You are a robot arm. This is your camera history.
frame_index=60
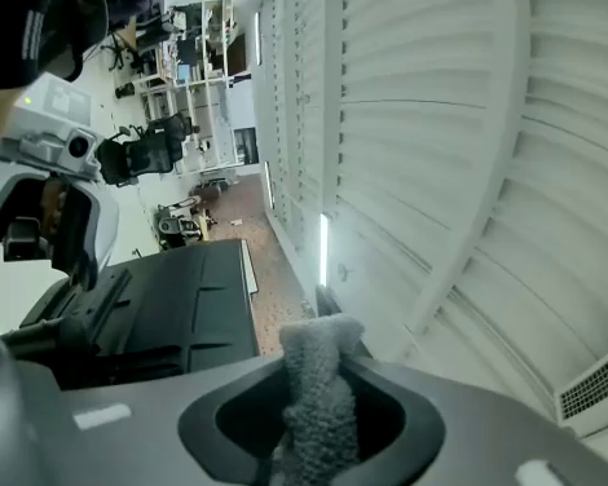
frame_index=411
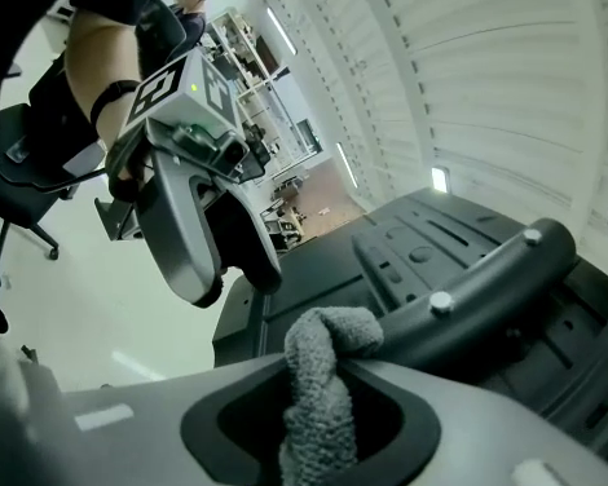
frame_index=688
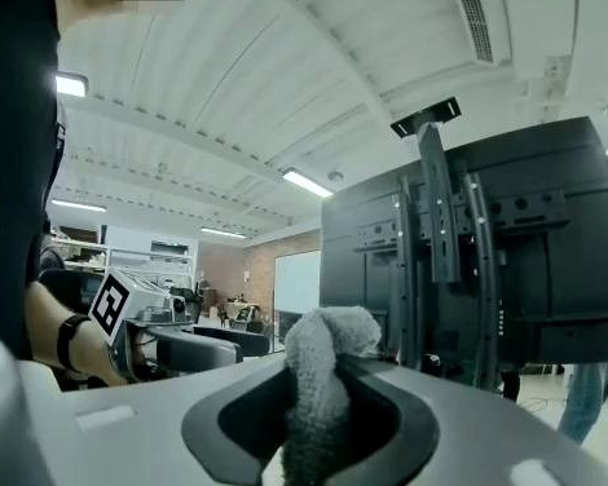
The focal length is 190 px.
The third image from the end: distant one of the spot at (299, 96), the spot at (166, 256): the spot at (299, 96)
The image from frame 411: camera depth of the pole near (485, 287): 0.09 metres
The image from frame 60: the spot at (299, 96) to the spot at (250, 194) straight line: 3.50 metres
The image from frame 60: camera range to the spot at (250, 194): 5.90 metres
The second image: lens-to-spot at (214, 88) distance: 0.14 metres
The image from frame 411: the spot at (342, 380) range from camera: 0.08 metres
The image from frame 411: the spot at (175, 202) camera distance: 0.09 metres
